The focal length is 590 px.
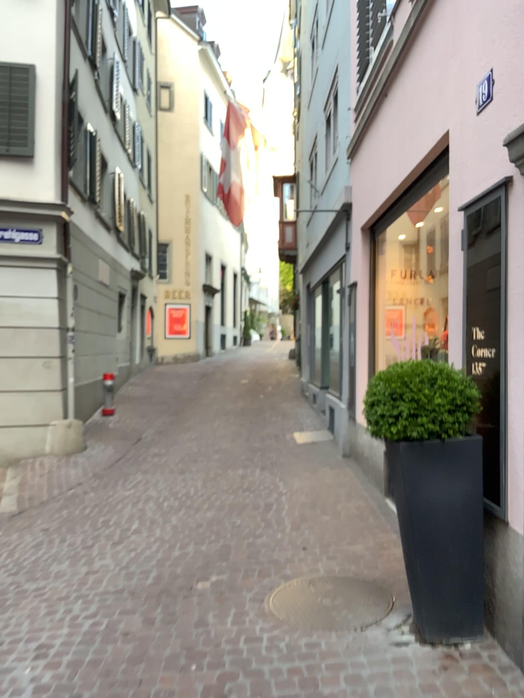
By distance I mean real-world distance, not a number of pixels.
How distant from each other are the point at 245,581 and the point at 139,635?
831 millimetres

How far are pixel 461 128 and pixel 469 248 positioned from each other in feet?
2.41

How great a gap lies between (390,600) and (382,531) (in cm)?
120

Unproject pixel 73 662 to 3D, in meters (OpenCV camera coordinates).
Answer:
(-0.91, 1.56, 2.84)

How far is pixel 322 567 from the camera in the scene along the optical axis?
3.86 metres

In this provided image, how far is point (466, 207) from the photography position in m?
3.06

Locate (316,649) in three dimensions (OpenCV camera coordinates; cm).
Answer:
(27, 149, 283)

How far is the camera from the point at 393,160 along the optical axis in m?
4.75

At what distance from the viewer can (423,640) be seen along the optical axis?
111 inches

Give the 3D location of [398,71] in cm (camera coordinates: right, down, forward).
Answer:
(110, -217, 468)

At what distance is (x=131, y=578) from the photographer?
386cm

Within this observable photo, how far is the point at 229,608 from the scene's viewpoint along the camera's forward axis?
333cm

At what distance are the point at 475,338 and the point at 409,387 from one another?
491 millimetres

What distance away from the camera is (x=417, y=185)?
170 inches

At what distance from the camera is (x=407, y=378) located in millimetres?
2859

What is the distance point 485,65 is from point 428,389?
1647mm

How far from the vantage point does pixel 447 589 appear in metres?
2.76
